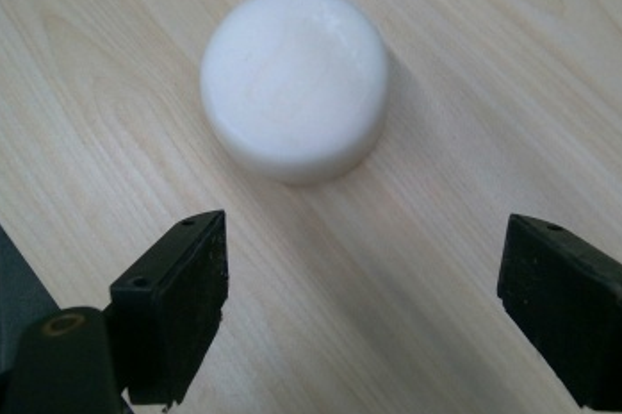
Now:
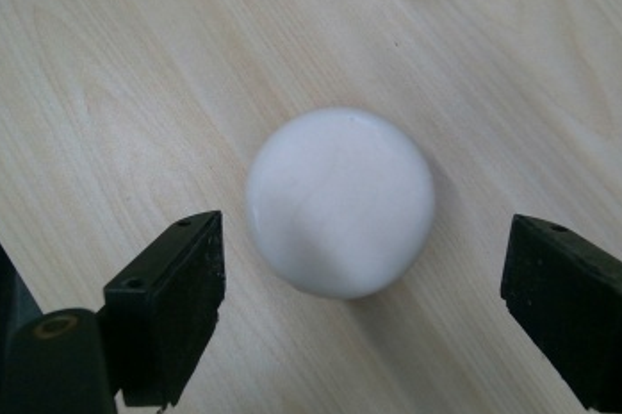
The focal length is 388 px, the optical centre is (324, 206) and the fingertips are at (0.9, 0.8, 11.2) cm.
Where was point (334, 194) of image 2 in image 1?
[287, 63]
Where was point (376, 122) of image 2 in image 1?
out of view
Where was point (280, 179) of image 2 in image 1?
[233, 55]
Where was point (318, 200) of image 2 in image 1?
[272, 71]
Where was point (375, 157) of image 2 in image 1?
[324, 25]
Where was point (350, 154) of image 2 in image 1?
[299, 24]
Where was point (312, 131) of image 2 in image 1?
[260, 8]
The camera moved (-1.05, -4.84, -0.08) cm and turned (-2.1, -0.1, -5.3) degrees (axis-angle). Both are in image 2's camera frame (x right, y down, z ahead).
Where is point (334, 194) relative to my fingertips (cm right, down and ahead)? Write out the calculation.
In image 1: (287, 63)
Lens distortion: small
With the camera's turn undone = (287, 63) rotated by (2.1, 0.1, 5.3) degrees = (301, 44)
Shift in y = 44 − 194 = -150 px
Pixels from centre = 44 − 206 = -162 px
Depth = (focal length × move down − pixels from centre × move ahead) ÷ shift = (388 × (-4.84) − (-162) × (-0.08)) ÷ (-150) = (-1877.92 − 12.96) ÷ (-150) = -1890.88 ÷ (-150) = 12.6 cm
Right of the camera = (x − centre x) × depth ÷ focal length = (334 − 324) × 12.6 ÷ 388 = 0.3 cm
Down from the camera = (y − centre y) × depth ÷ focal length = (194 − 206) × 12.6 ÷ 388 = -0.4 cm
From the fingertips = (right, down, depth) − fingertips = (0.3, -0.4, 12.6) − (0.9, 0.8, 11.2) = (-0.6, -1.2, 1.4) cm
Would the fingertips close on that exact spot? no
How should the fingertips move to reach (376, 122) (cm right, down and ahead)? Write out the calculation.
In image 1: out of view, so can't triangulate
Depth by eye ≈ 12.8 cm
Right of the camera = (x − centre x) × depth ÷ focal length = (376 − 324) × 12.8 ÷ 388 = 1.7 cm
Down from the camera = (y − centre y) × depth ÷ focal length = (122 − 206) × 12.8 ÷ 388 = -2.8 cm
From the fingertips = (right, down, depth) − fingertips = (1.7, -2.8, 12.8) − (0.9, 0.8, 11.2) = (0.8, -3.6, 1.6) cm
Would the fingertips close on that exact spot? no
